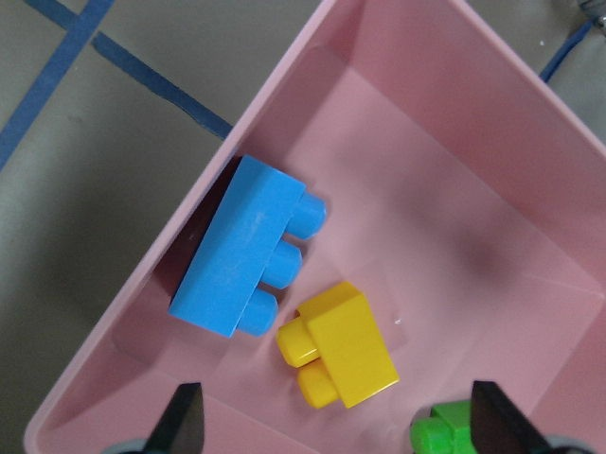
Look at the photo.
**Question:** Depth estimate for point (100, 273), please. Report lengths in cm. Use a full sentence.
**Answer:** Measured from the camera, point (100, 273) is 25.6 centimeters away.

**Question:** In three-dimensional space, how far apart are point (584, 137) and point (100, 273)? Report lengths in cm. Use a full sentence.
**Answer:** The straight-line distance between point (584, 137) and point (100, 273) is 26.2 centimeters.

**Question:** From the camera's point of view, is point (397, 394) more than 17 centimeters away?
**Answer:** yes

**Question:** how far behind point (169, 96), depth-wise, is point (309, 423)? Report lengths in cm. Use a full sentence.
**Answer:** The distance from the camera to point (309, 423) exceeds that to point (169, 96) by 5.0 centimeters.

